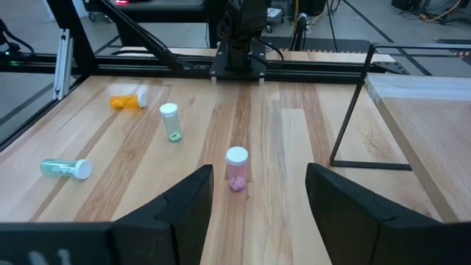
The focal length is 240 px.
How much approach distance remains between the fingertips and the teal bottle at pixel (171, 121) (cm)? 25.5 cm
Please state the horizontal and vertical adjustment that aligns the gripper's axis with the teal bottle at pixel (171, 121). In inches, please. left: 4.6 in, down: 2.2 in
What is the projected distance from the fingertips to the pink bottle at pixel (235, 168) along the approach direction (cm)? 15.9 cm
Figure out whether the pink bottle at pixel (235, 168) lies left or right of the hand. left
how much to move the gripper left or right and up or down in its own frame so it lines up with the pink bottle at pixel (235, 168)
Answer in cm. left: 1.4 cm, down: 8.6 cm
